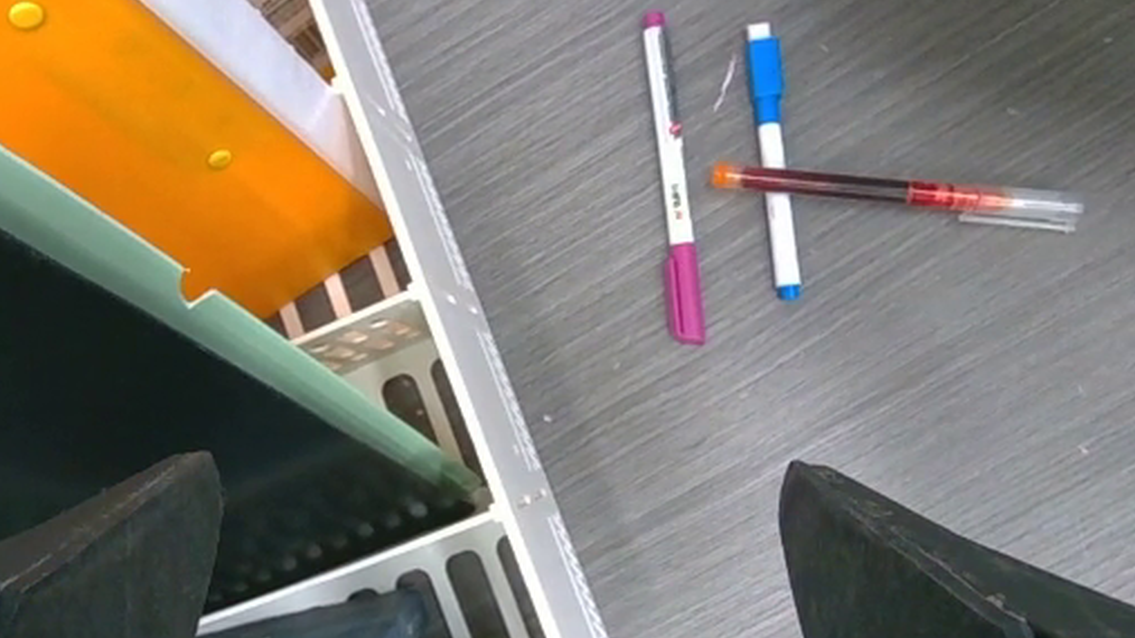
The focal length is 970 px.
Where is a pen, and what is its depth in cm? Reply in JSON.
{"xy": [681, 265], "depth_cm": 39.7}
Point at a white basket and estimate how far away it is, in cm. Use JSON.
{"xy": [516, 531], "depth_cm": 32.3}
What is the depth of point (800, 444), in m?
0.39
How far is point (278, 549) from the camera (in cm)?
36.4
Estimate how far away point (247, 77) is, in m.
0.29
